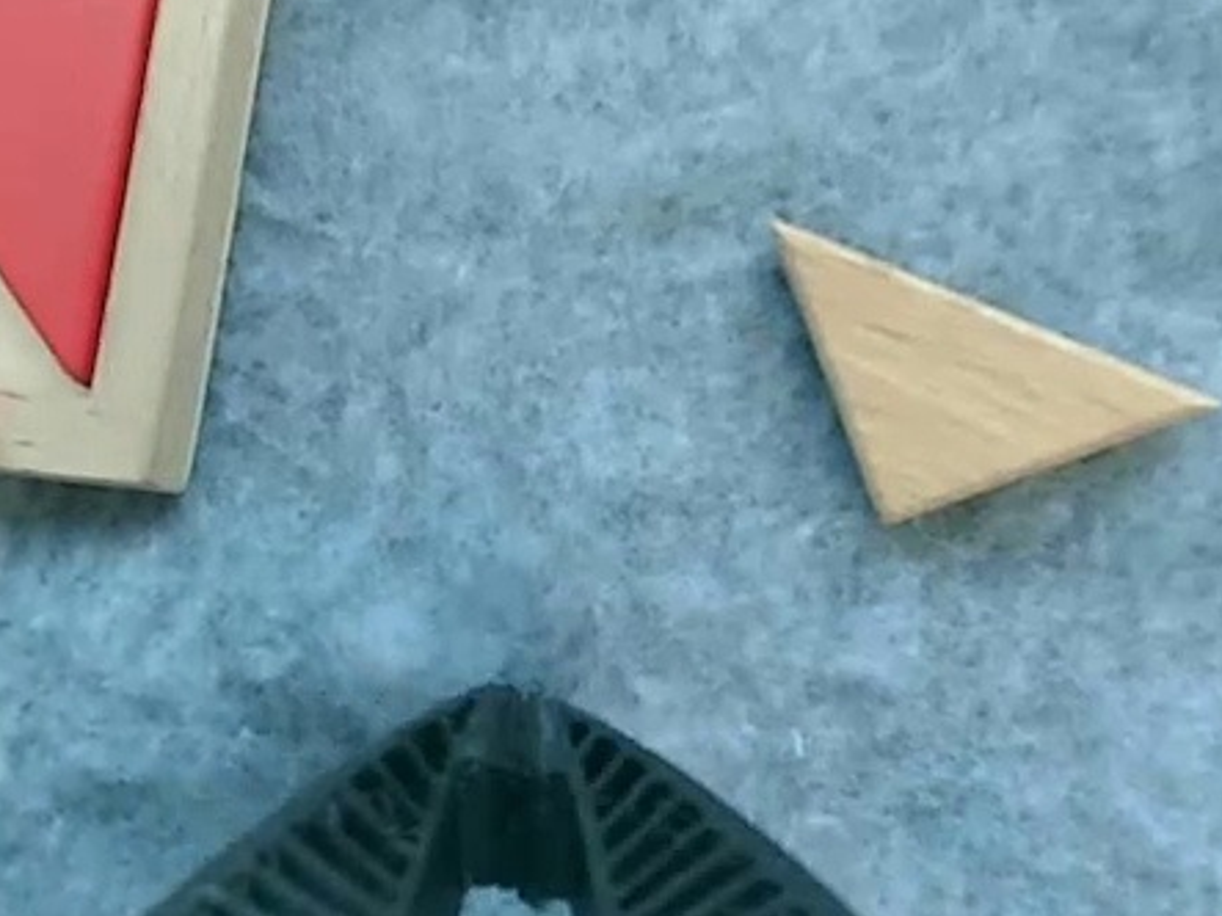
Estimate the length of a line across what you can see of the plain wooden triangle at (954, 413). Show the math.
Actual size: about 2.3 cm
Edge pixels: (912, 518), (998, 309)
Size in the image = sqrt((998 - 912)^2 + (518 - 309)^2) = 226 px
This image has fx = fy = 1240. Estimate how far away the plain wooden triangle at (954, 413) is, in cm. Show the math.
Distance = focal length * actual size / size in the image = 1240 * 2.3 / 226 = 12.6 cm
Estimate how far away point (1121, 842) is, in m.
0.12
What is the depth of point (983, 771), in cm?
12.8
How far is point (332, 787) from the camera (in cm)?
10.8
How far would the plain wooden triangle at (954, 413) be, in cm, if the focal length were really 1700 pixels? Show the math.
Distance = focal length * actual size / size in the image = 1700 * 2.3 / 226 = 17.3 cm
